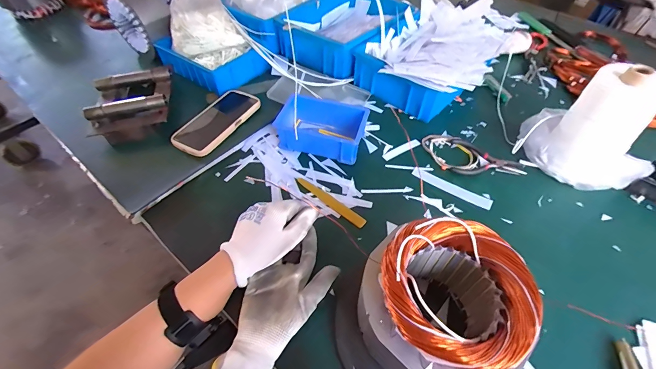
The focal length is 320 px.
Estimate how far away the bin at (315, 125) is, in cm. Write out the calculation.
Edges: (277, 115), (363, 136)
True size: about 15.5 cm
Size in pixels = sqrt((363 - 277)^2 + (136 - 115)^2) = 89 px
Depth = focal length * true size / size in pixels = 320 * 15.5 / 89 = 55.7 cm
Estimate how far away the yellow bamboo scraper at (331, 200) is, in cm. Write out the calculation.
Edges: (298, 178), (364, 225)
True size: about 12.5 cm
Size in pixels = sqrt((364 - 298)^2 + (225 - 178)^2) = 81 px
Depth = focal length * true size / size in pixels = 320 * 12.5 / 81 = 49.4 cm
